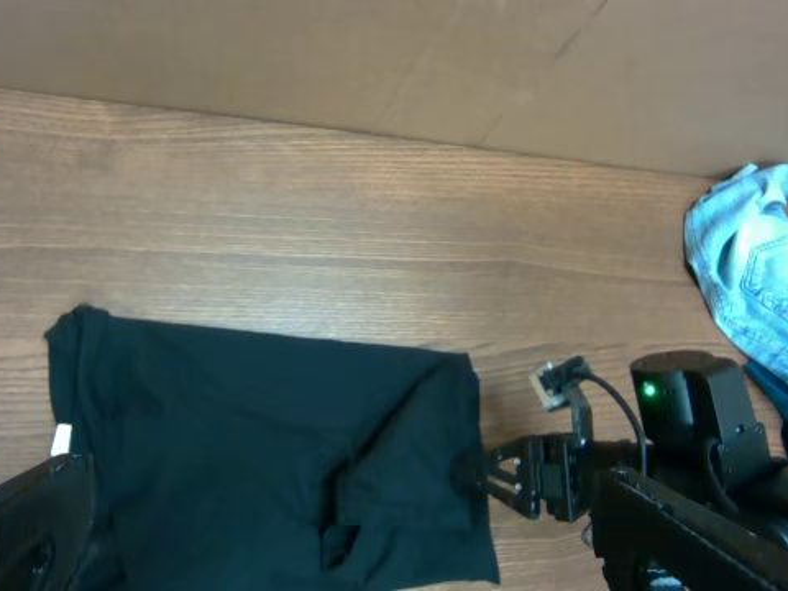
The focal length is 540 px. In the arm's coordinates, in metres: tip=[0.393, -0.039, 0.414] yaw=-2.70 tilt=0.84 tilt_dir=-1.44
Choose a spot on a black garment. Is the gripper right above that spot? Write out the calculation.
Black garment: at (281, 445)
Where the gripper would land: (192, 477)
Error right in the image ≈ 0.077 m
Error up in the image ≈ 0.030 m
Image right, in the arm's axes = (cos(yaw), sin(yaw)) = (cos(-2.70), sin(-2.70)) = (-0.904, -0.427)
Image up, in the arm's axes = (-sin(yaw), cos(yaw)) = (0.427, -0.904)
Move = error right · image right + error up · image up = 0.077 · (-0.904, -0.427) + 0.030 · (0.427, -0.904) = (-0.057, -0.060) m
New position = tip + move = (0.393, -0.039) + (-0.057, -0.060) = (0.336, -0.099) m
Length of the move = √((-0.057)² + (-0.060)²) = 0.083 m
Lined up (within 0.02 m)? 0.083 ≥ 0.02, so no
